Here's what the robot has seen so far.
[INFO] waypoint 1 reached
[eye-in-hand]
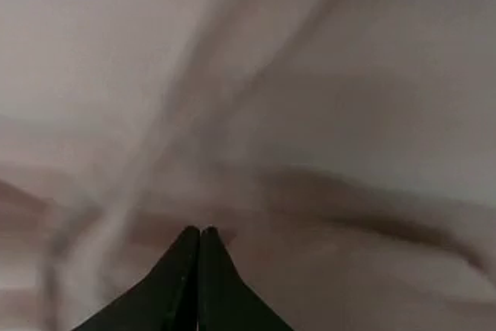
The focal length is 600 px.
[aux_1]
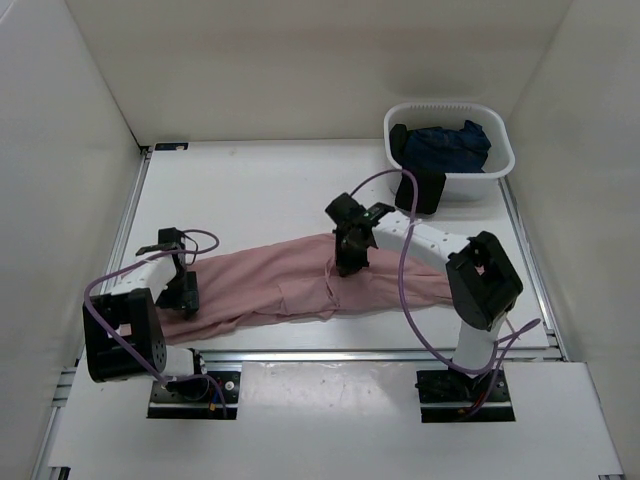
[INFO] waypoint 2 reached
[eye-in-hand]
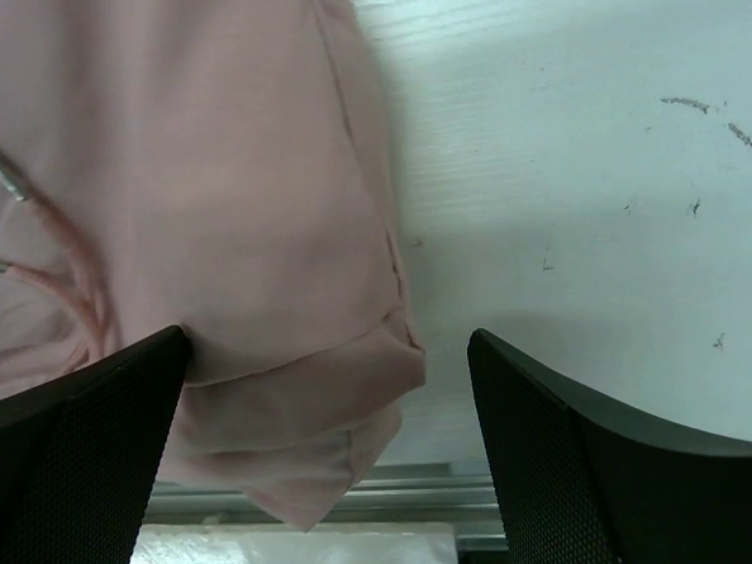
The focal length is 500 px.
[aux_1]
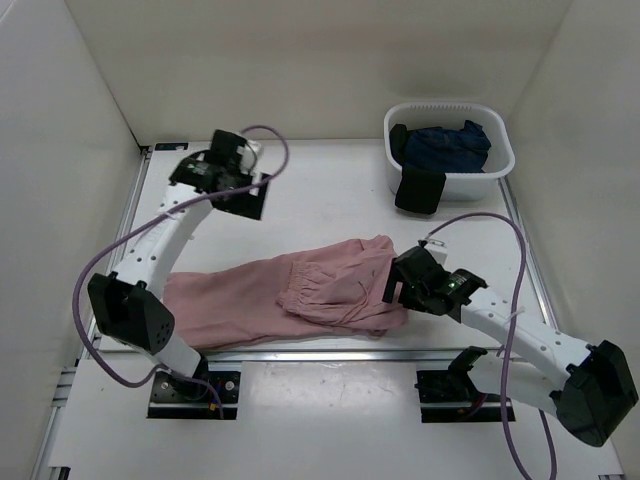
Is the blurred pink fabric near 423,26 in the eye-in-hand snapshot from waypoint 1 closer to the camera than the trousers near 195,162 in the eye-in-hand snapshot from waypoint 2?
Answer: no
